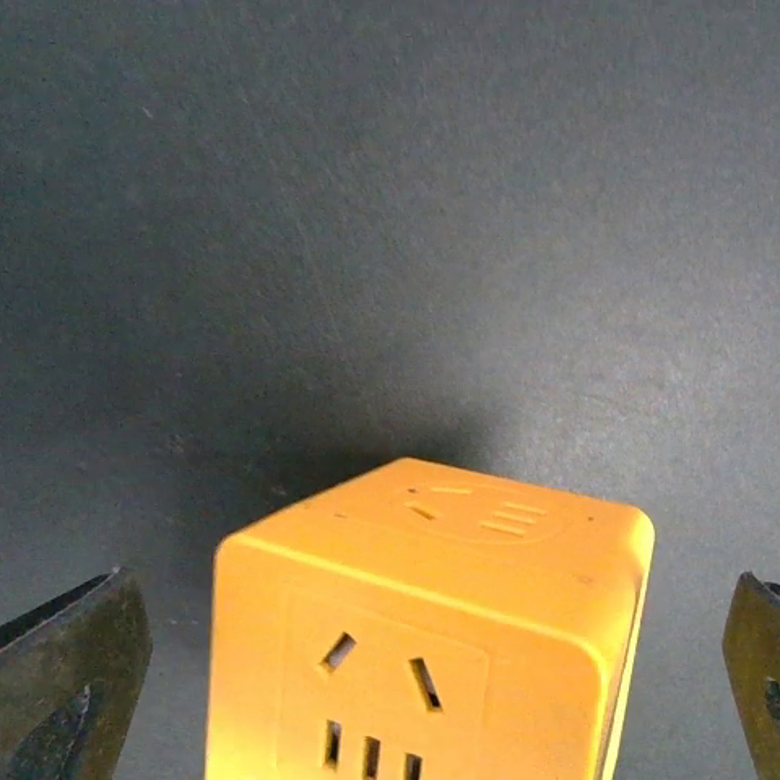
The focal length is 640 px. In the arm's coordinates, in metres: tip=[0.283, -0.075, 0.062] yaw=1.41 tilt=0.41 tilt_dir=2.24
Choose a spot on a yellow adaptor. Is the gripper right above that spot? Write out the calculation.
Yellow adaptor: at (426, 621)
Going straight down, the gripper lands at: (437, 615)
Error right in the image ≈ -0.005 m
Error up in the image ≈ 0.005 m
Image right, in the arm's axes = (cos(yaw), sin(yaw)) = (cos(1.41), sin(1.41)) = (0.160, 0.987)
Image up, in the arm's axes = (-sin(yaw), cos(yaw)) = (-0.987, 0.160)
Move = error right × image right + error up × image up = -0.005 × (0.160, 0.987) + 0.005 × (-0.987, 0.160) = (-0.006, -0.004) m
New position = tip + move = (0.283, -0.075) + (-0.006, -0.004) = (0.277, -0.079) m
Length of the move = √((-0.006)² + (-0.004)²) = 0.007 m
Lined up (within 0.02 m)? 0.007 < 0.02, so yes
